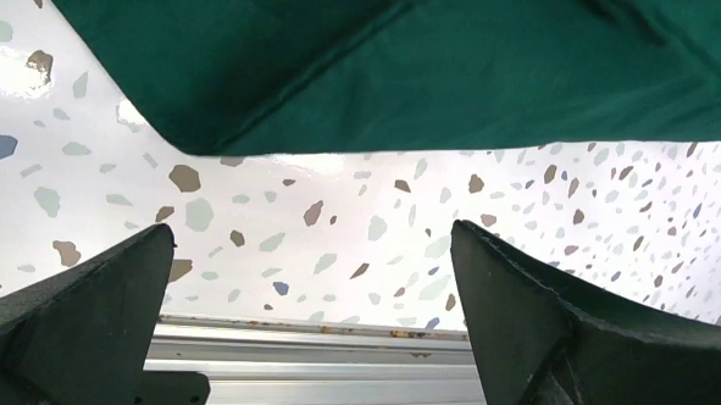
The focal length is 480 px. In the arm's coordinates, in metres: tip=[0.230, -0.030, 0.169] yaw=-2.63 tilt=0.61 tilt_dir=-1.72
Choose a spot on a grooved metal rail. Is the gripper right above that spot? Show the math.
Grooved metal rail: at (331, 389)
Spot straight below the gripper: (217, 102)
Gap right in the picture ~ 0.076 m
Gap up in the picture ~ -0.267 m
Picture right, in the arm's axes = (cos(yaw), sin(yaw)) = (cos(-2.63), sin(-2.63)) = (-0.872, -0.490)
Picture up, in the arm's axes = (-sin(yaw), cos(yaw)) = (0.490, -0.872)
Move = gap right * picture right + gap up * picture up = 0.076 * (-0.872, -0.490) + (-0.267) * (0.490, -0.872) = (-0.197, 0.196) m
Target = tip + move = (0.230, -0.030) + (-0.197, 0.196) = (0.033, 0.166) m
Length of the move = sqrt((-0.197)**2 + 0.196**2) = 0.278 m
Lined up (within 0.02 m)? 0.278 >= 0.02, so no
